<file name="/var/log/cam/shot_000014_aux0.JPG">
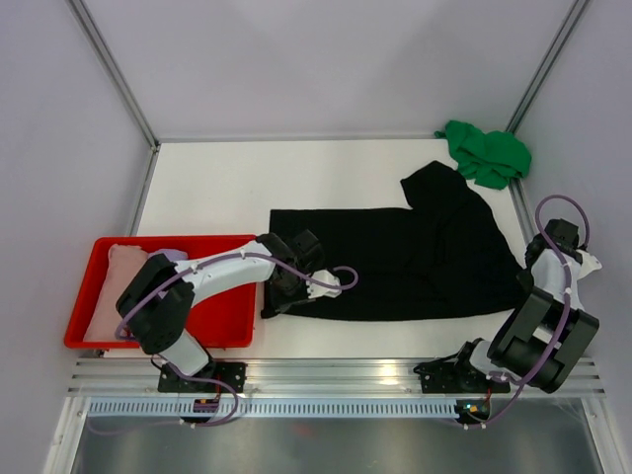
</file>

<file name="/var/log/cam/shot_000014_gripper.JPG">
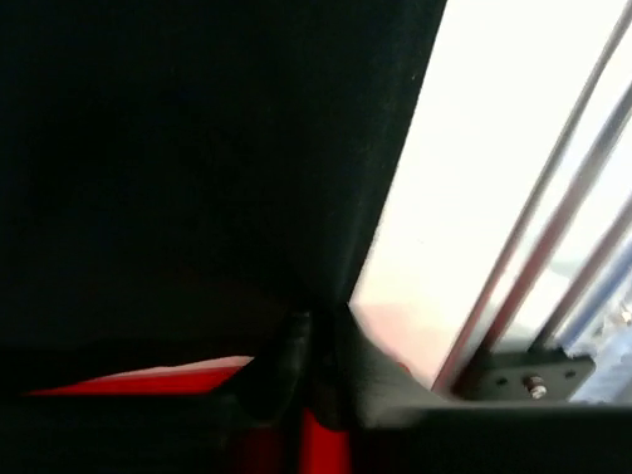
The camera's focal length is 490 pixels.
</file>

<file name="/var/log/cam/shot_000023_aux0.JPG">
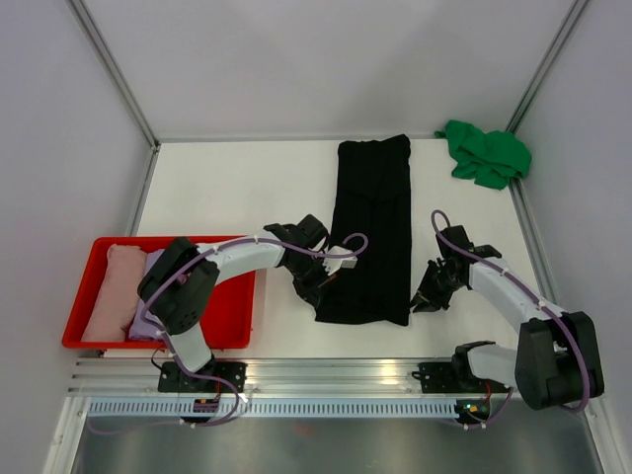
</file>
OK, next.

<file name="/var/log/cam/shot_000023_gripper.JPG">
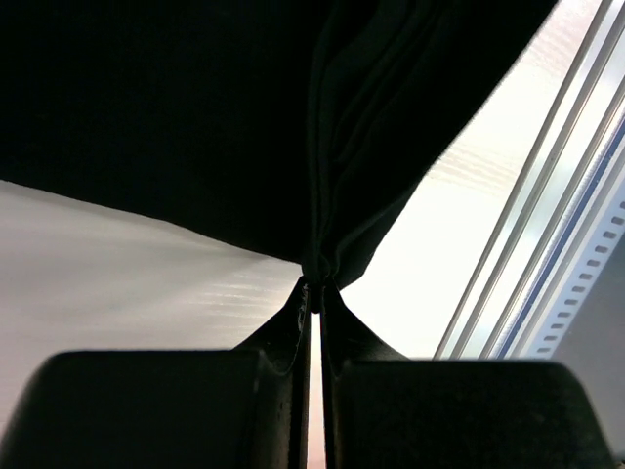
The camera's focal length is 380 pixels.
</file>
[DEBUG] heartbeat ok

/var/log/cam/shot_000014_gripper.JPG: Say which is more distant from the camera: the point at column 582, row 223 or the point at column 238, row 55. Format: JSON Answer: {"estimate": "point at column 582, row 223"}
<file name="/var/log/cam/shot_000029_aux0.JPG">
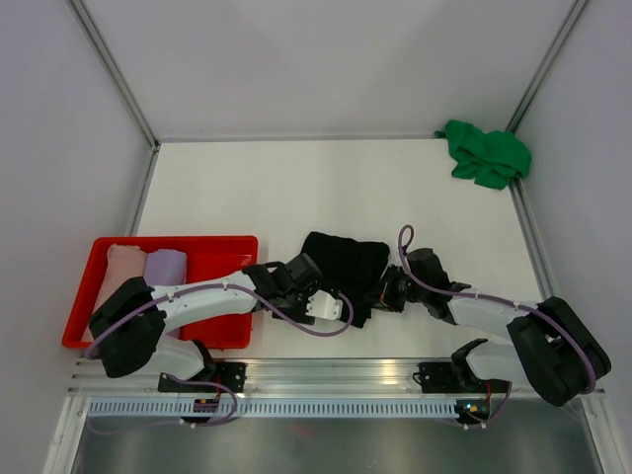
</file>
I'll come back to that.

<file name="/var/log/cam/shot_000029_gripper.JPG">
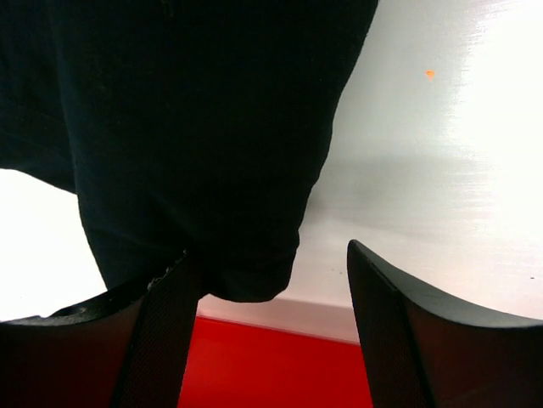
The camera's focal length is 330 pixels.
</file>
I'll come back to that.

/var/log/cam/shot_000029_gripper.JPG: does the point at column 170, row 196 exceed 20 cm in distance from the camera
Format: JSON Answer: {"estimate": false}
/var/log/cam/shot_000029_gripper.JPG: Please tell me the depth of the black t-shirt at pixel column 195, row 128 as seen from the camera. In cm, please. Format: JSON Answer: {"estimate_cm": 10.1}
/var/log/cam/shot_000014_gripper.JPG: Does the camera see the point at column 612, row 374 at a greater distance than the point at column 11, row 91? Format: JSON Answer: {"estimate": true}
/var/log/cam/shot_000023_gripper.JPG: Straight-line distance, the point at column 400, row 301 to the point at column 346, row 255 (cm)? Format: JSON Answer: {"estimate_cm": 6.7}
